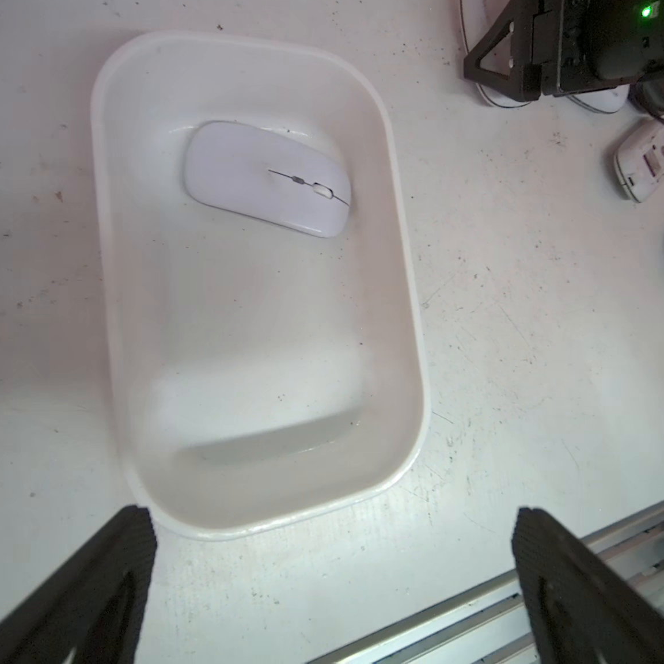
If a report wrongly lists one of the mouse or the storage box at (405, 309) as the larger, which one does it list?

the mouse

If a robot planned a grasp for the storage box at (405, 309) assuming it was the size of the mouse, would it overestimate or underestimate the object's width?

underestimate

